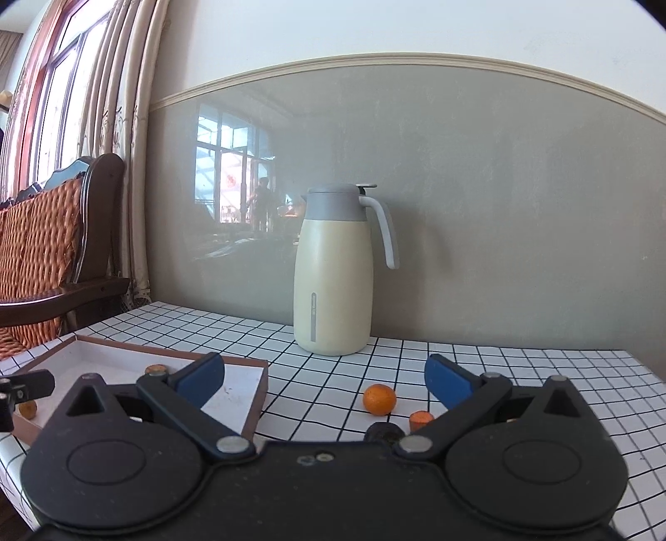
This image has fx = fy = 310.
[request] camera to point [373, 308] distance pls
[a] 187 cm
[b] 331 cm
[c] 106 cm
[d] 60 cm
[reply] d
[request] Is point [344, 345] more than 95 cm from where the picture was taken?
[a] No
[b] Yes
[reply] a
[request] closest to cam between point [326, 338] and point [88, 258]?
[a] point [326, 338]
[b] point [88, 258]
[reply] a
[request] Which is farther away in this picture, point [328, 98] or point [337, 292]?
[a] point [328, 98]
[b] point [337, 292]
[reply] a
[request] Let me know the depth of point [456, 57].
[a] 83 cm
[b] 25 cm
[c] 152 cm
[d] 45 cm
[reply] d
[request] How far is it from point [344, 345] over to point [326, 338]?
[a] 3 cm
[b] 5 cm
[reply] a
